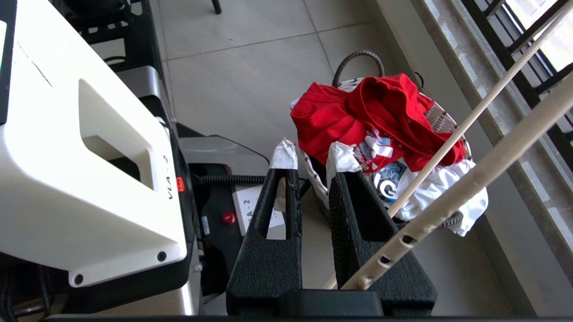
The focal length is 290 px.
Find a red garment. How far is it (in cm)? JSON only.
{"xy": [385, 106], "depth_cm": 62.2}
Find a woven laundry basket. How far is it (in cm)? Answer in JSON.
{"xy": [442, 122], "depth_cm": 67.4}
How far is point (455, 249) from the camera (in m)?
0.887
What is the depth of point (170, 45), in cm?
116.3
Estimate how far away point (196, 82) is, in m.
1.102
